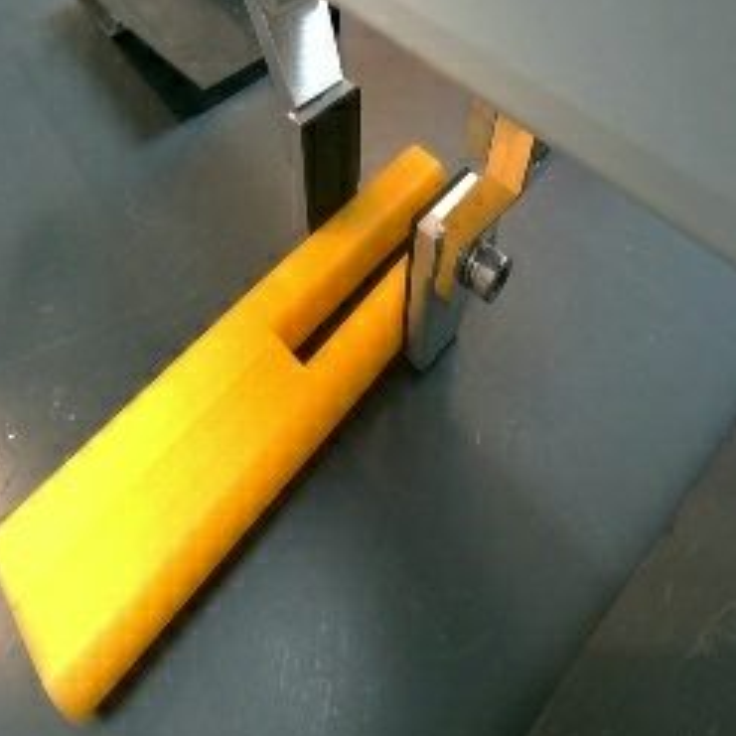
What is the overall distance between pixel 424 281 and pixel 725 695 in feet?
0.269

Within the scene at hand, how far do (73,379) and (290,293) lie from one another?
0.242ft

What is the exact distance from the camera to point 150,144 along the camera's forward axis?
19.5cm

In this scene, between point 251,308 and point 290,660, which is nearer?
point 290,660

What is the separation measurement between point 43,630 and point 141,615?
0.018 meters

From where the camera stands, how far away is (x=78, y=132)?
20.0 centimetres

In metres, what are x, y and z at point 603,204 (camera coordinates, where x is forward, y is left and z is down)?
(0.172, -0.086, -0.045)

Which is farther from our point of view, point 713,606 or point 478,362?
point 478,362

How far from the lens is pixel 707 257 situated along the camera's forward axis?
0.160 metres

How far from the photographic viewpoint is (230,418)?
0.371ft

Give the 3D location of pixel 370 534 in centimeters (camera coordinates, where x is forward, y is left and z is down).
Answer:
(11.9, -0.1, 3.2)

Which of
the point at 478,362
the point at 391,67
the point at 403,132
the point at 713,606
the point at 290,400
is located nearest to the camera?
the point at 713,606

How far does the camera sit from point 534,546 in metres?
0.117

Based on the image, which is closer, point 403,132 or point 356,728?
point 356,728

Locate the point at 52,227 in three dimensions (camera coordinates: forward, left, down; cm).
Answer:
(17.3, 12.1, -4.0)

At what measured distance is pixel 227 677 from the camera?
105mm

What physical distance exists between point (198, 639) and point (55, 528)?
0.037 meters

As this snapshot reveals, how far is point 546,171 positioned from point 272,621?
0.510 feet

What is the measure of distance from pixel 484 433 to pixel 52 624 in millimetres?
108

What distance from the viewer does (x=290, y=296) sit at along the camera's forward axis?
0.427ft

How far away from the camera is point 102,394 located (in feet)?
0.456

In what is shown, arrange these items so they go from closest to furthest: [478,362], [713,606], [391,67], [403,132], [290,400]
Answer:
1. [713,606]
2. [290,400]
3. [478,362]
4. [403,132]
5. [391,67]

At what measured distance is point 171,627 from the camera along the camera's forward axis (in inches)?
4.31
